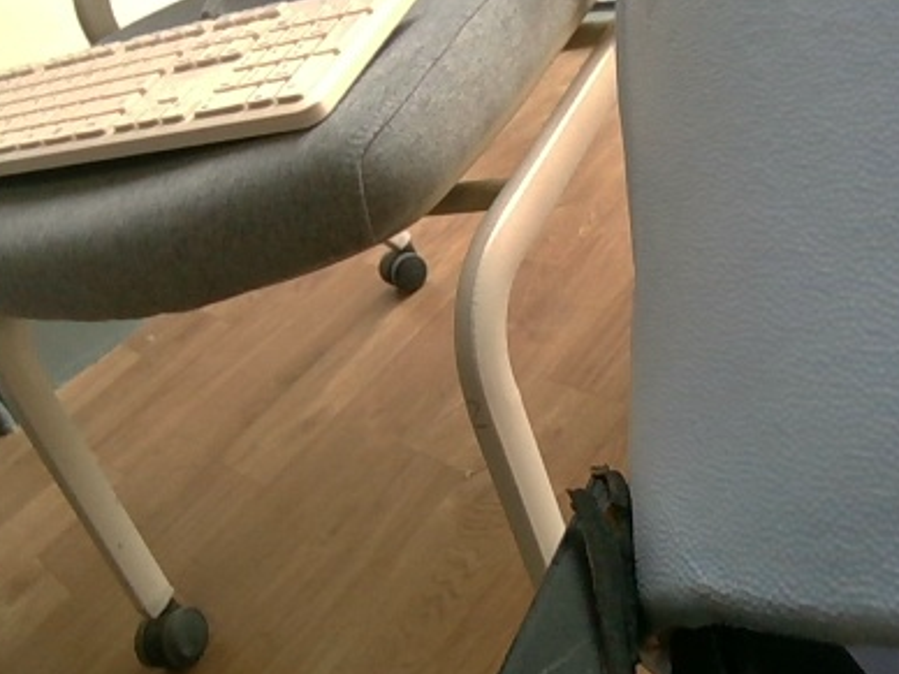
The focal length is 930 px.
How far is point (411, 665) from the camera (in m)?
0.775
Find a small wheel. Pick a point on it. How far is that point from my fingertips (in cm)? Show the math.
Where the fingertips would meet: at (638, 497), depth ≈ 10.2 cm
Small wheel: at (170, 638), depth ≈ 83.4 cm
Forward = object depth − fingertip depth = 83.4 − 10.2 = 73.2 cm
Right of the fingertips ≈ -36.1 cm
Down from the fingertips ≈ 28.4 cm
Straight-line distance = √(forward² + right² + down²) = √(73.2² + (-36.1)² + 28.4²) = 86.4 cm
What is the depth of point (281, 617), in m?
0.882
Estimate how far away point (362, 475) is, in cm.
101.3
